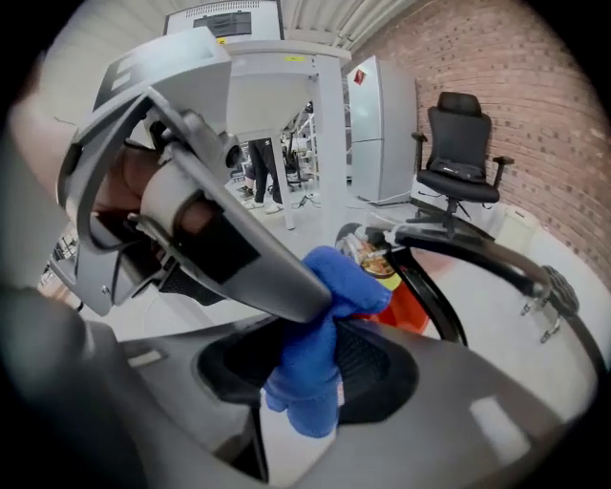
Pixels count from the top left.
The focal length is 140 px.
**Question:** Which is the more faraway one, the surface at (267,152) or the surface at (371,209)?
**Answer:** The surface at (371,209)

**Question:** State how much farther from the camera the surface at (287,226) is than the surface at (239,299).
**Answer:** 108.0 cm

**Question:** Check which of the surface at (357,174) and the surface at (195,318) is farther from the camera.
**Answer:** The surface at (357,174)

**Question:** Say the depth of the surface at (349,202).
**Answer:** 159.7 cm

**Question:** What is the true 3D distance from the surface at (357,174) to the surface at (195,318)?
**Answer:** 188.3 cm

